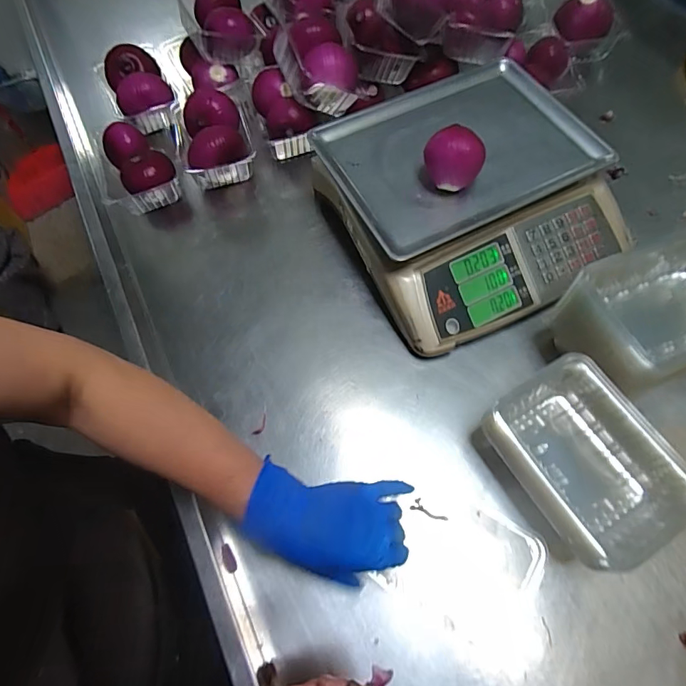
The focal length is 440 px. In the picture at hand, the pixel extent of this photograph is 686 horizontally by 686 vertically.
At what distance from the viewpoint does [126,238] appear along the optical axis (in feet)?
2.467

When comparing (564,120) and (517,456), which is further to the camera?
(564,120)

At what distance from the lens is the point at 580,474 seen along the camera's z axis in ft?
1.583

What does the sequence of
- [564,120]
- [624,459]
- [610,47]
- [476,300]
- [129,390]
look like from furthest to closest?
[610,47] > [564,120] > [476,300] > [624,459] > [129,390]

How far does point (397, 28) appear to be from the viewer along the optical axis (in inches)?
27.46

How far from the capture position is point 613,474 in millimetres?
487

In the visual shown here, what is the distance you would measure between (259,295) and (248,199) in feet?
0.735

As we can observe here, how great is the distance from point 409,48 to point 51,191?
207.6 centimetres

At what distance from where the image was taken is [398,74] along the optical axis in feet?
2.427

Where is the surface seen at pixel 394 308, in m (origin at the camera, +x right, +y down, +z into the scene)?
(0.066, -0.046, 0.577)

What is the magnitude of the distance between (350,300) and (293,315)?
0.085 meters

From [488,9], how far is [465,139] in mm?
408

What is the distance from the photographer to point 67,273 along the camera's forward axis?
2.086m

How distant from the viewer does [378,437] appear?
54.5cm

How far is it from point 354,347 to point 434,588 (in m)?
0.293

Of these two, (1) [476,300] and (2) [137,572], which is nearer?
(2) [137,572]

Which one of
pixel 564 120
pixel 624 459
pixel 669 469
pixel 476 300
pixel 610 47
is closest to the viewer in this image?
pixel 669 469

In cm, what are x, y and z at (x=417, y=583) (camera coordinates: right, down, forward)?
(8.0, 25.8, 47.8)

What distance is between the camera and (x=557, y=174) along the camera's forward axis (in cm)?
58.3

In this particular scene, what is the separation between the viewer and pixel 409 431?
1.795 ft

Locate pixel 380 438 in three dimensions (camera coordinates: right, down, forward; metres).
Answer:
(0.046, 0.117, 0.545)

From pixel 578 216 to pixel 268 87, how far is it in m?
0.562

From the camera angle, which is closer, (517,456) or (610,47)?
(517,456)
